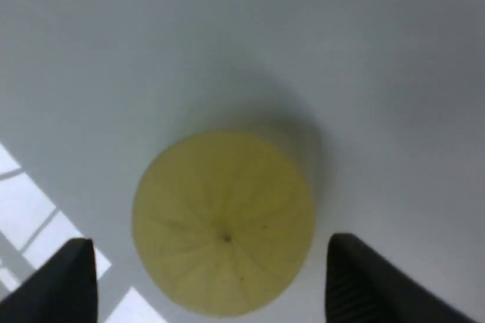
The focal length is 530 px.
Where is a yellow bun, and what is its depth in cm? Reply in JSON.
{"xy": [223, 204], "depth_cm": 16.1}
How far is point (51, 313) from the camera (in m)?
0.09
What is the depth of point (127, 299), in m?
0.21
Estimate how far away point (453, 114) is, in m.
0.17
